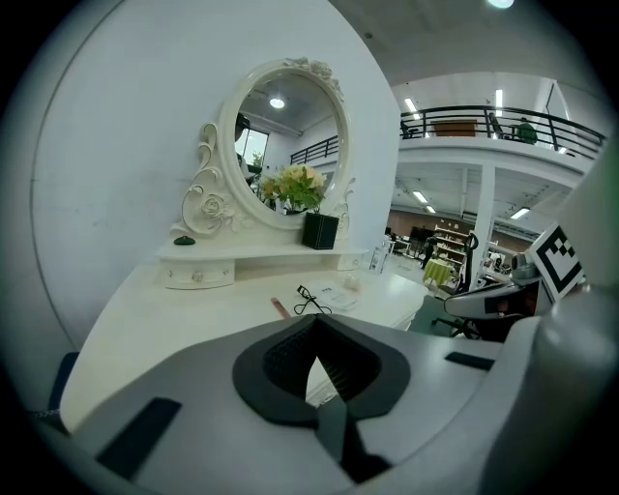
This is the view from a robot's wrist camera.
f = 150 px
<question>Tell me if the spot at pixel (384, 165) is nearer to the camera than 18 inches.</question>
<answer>No.</answer>
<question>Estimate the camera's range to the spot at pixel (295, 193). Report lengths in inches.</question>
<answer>The spot at pixel (295, 193) has a depth from the camera of 15.4 inches.</answer>
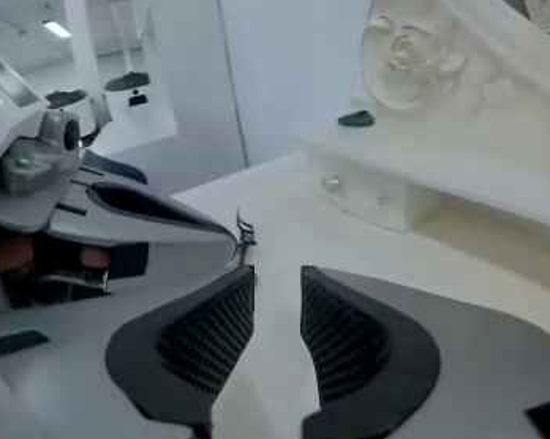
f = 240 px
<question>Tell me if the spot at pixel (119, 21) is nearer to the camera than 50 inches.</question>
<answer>No.</answer>
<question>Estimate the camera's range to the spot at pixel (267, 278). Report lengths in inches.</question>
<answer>The spot at pixel (267, 278) has a depth from the camera of 9.6 inches.</answer>
